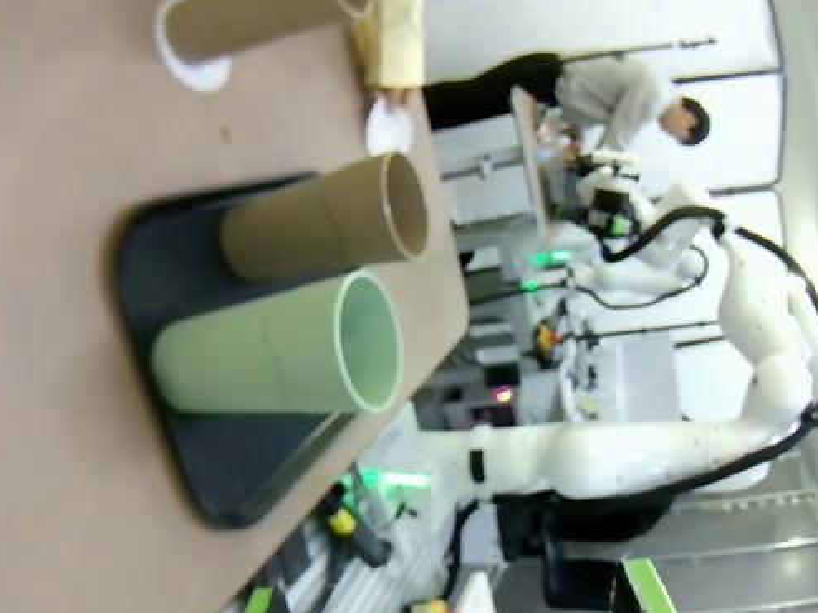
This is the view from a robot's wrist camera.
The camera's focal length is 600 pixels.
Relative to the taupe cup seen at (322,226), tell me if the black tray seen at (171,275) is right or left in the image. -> left
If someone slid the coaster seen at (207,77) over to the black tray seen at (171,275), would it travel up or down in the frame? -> down
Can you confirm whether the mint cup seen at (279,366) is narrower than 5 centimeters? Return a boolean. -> False
